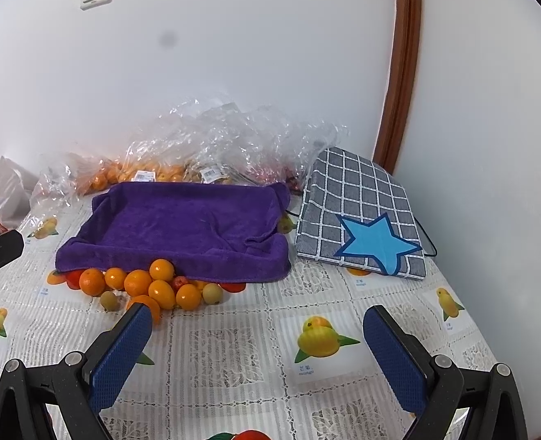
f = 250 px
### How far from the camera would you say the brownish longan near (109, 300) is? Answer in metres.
From where the picture was taken, the brownish longan near (109, 300) is about 0.265m away.

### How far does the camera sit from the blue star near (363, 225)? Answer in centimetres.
The blue star near (363, 225) sits 44.7cm from the camera.

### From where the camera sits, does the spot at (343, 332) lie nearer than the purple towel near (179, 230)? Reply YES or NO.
YES

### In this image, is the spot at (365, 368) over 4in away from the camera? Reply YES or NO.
YES

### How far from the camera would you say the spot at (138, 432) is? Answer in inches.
The camera sees the spot at (138, 432) at a depth of 6.1in.

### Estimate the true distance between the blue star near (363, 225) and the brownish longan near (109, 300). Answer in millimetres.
The distance separating the blue star near (363, 225) and the brownish longan near (109, 300) is roughly 431mm.

